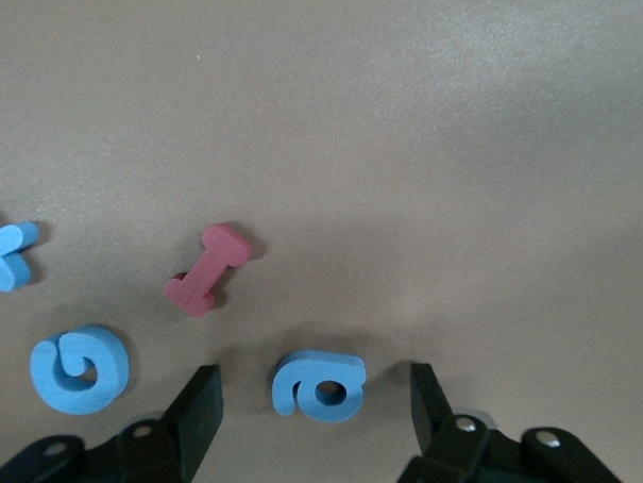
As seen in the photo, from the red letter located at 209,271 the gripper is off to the right.
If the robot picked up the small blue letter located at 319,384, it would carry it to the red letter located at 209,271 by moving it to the left in the frame.
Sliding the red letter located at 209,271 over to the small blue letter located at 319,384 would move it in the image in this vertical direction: down.
